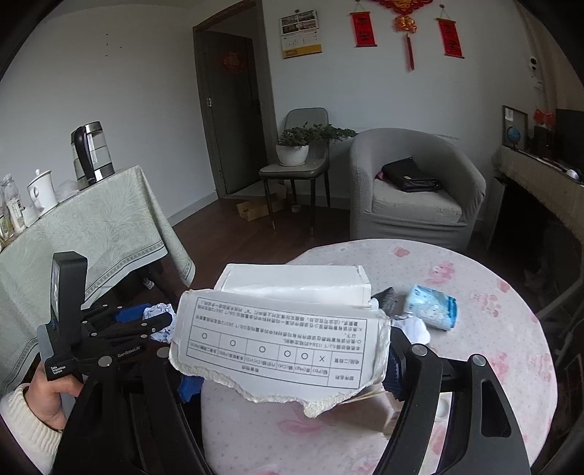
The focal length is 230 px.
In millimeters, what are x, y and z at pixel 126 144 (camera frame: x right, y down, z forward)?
(-1367, -839, 1344)

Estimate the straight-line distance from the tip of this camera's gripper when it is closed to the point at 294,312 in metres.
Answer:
0.060

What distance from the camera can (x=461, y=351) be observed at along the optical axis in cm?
19.1

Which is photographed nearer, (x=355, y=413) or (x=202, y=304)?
(x=202, y=304)

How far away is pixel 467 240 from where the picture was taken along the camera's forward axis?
3.022ft

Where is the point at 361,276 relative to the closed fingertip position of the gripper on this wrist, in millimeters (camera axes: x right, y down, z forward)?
(33, -22, -24)

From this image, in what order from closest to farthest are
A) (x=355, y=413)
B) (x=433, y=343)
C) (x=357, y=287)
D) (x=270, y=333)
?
(x=270, y=333)
(x=357, y=287)
(x=355, y=413)
(x=433, y=343)

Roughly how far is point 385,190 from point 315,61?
113.8 centimetres

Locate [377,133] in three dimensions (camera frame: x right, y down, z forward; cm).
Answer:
(55.2, -71.5, 122.5)

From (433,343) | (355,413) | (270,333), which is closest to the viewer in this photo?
(270,333)

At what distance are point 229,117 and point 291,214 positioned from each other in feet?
4.767

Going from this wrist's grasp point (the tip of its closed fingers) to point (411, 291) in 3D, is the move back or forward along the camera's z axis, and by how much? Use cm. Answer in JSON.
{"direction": "forward", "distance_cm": 13.8}

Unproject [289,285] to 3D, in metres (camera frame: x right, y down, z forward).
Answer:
(-0.001, 0.018, 0.100)

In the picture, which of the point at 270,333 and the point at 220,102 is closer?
the point at 270,333

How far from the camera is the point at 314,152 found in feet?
5.022

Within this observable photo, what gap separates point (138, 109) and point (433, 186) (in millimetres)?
2275

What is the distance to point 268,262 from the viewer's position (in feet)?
4.231

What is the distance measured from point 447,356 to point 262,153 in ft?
9.832

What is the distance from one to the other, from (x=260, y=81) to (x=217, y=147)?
3.659ft

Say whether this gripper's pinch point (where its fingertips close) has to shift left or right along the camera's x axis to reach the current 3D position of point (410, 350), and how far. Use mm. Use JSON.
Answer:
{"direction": "right", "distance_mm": 46}

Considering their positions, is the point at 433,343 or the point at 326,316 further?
the point at 433,343

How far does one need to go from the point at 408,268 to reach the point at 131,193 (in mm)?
694

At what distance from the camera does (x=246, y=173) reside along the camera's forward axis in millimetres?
2662

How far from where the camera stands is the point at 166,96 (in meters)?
1.496

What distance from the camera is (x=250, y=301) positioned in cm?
7.6

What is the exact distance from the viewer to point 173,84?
150.4cm

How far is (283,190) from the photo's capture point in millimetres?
1867
